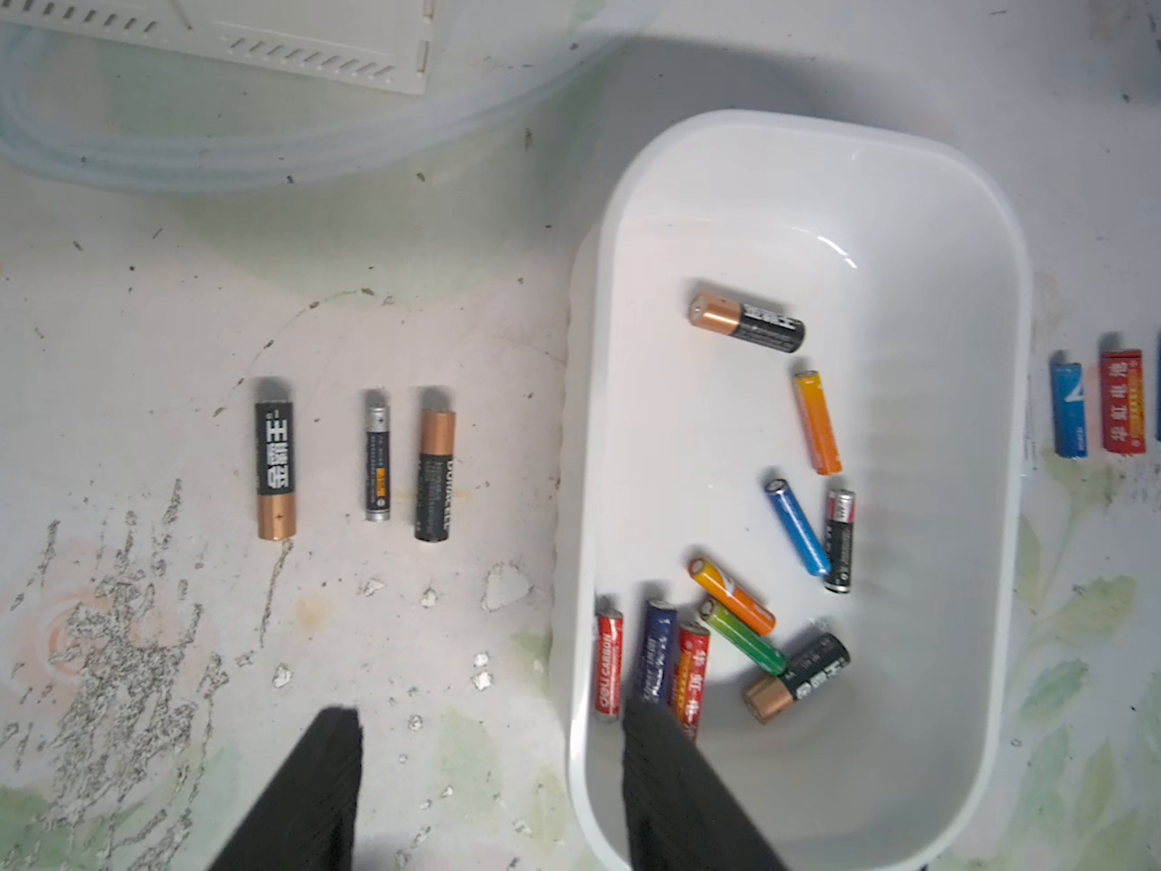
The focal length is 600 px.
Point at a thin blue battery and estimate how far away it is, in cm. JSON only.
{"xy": [780, 493], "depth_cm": 26.1}
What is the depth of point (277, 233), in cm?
23.3
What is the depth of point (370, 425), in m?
0.234
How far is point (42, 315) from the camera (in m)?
0.221
